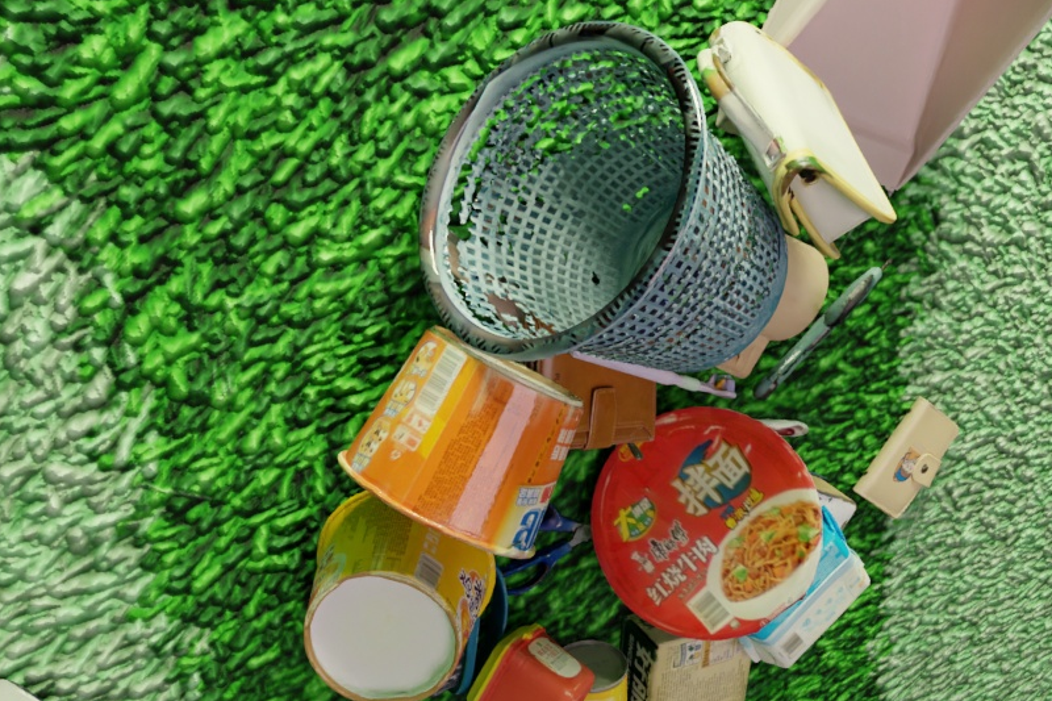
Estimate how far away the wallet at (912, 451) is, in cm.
121.5
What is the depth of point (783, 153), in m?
0.80
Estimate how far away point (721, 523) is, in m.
0.98
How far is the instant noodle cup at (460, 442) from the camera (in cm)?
82.7
